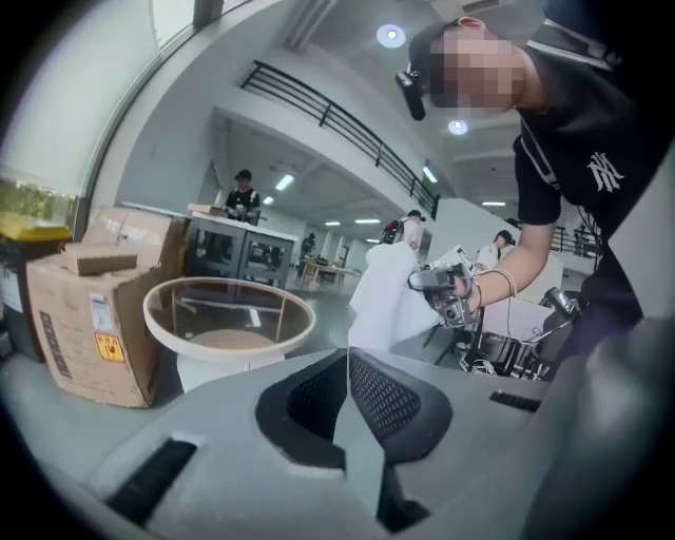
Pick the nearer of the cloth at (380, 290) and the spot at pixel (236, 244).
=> the cloth at (380, 290)
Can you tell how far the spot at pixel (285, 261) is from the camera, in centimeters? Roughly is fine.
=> 130 centimeters
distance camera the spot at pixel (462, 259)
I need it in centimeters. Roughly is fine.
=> 27 centimeters
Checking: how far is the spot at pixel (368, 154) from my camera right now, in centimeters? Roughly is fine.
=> 316 centimeters
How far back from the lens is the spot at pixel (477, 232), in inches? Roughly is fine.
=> 145 inches
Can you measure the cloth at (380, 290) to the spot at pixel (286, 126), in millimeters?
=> 3025 millimeters
